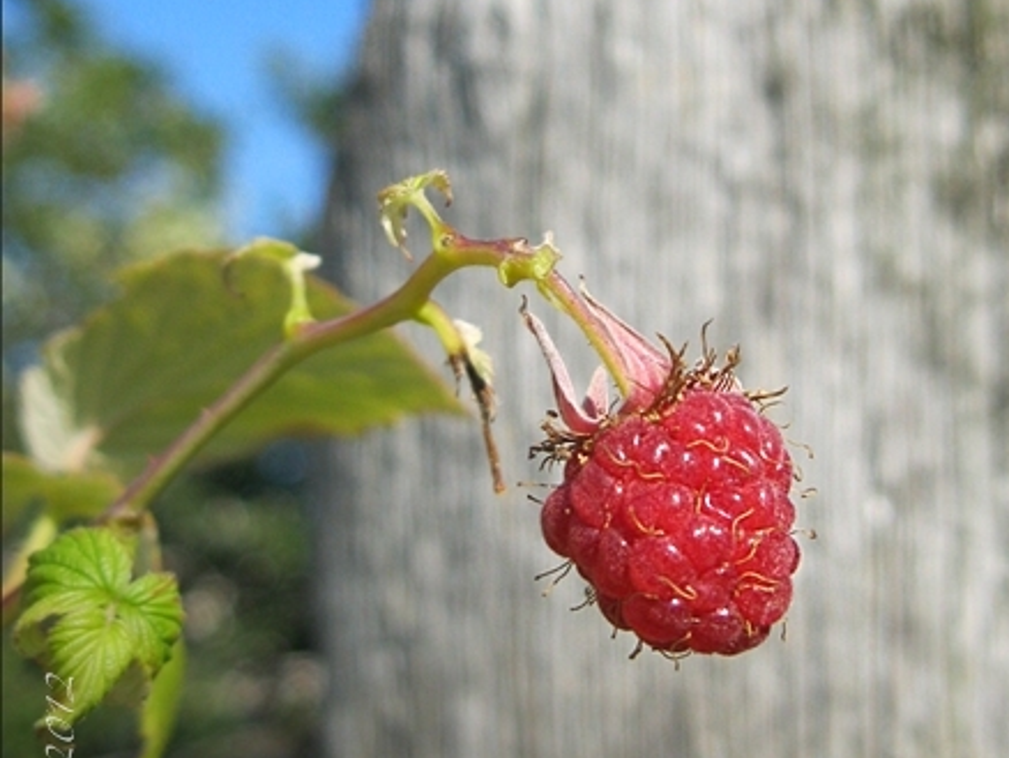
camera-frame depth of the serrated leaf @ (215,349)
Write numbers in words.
seventeen centimetres
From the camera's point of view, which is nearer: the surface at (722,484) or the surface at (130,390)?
the surface at (722,484)
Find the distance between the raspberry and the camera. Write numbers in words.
fourteen centimetres
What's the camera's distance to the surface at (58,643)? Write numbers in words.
thirteen centimetres
